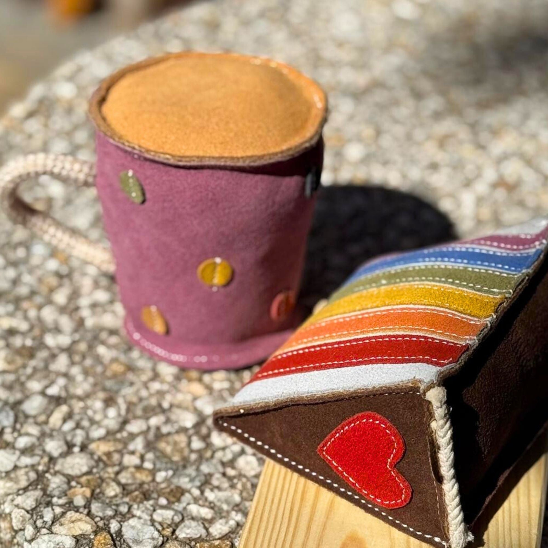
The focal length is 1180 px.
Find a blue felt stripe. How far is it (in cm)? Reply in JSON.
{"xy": [453, 258], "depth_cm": 51.7}
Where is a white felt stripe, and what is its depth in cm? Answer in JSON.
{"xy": [332, 381], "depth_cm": 46.4}
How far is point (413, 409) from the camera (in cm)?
44.2
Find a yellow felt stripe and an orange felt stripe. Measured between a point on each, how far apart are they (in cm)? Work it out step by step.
Yellow felt stripe: at (414, 298), depth ≈ 49.2 cm
Orange felt stripe: at (389, 325), depth ≈ 47.9 cm
Gap in the image plane ≈ 1.6 cm
Depth gap = 49.2 − 47.9 = 1.3 cm
Straight-line distance = √(gap in the image plane² + depth gap²) = √(1.6² + 1.3²) = 2.1 cm
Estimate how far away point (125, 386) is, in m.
0.56
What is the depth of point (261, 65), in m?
0.54
